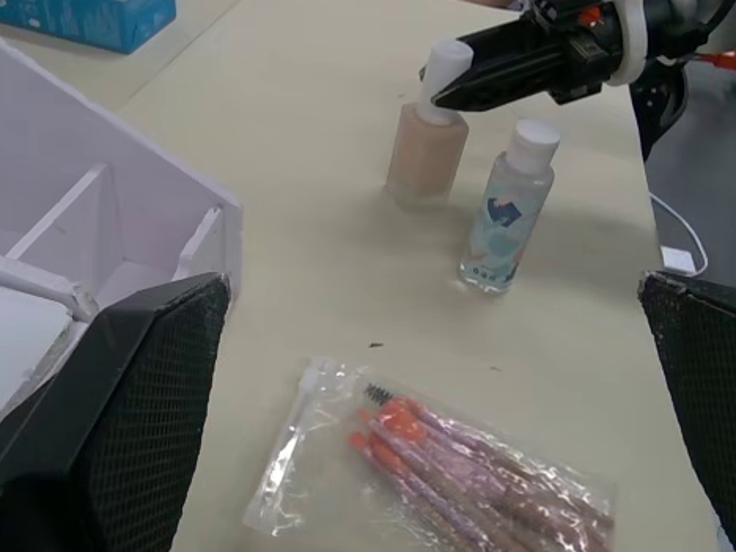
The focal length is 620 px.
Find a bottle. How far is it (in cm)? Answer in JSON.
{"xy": [425, 136], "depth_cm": 37.2}
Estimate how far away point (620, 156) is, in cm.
48.5
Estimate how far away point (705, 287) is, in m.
0.09
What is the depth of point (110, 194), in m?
0.27
